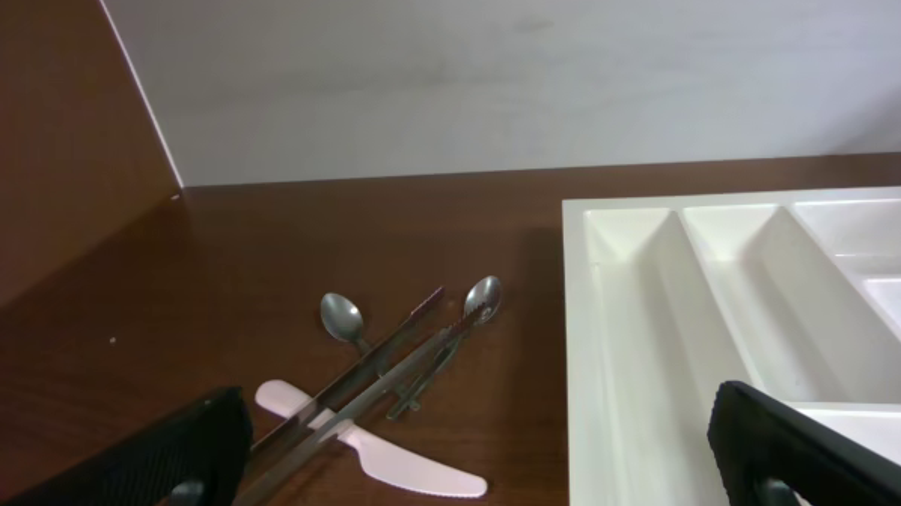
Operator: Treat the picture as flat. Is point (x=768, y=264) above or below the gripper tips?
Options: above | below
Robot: above
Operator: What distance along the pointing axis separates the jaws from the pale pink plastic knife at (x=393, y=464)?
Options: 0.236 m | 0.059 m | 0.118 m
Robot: 0.118 m
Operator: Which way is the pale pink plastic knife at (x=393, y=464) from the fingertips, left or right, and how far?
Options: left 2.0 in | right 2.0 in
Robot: left 2.0 in
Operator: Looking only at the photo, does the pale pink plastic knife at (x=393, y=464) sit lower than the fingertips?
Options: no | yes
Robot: yes
